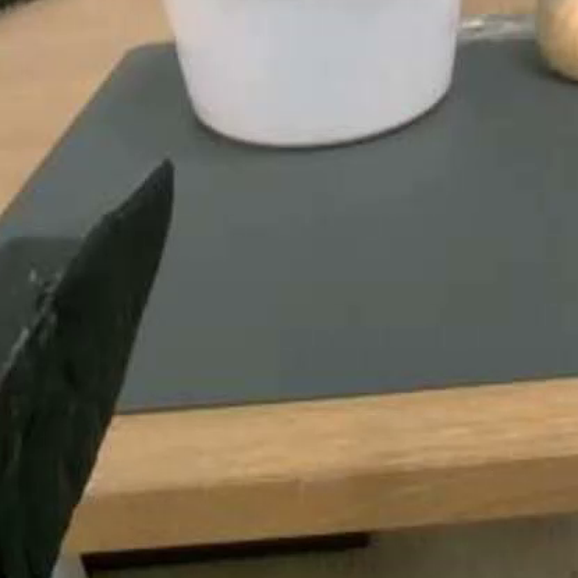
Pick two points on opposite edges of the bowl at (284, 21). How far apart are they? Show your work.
True size: about 18.4 cm
Edges: (174, 35), (460, 1)
Size in the image = sqrt((460 - 174)^2 + (35 - 1)^2) = 288 px
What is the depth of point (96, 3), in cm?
75.7
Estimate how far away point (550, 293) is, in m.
0.31
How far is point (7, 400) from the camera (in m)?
0.08
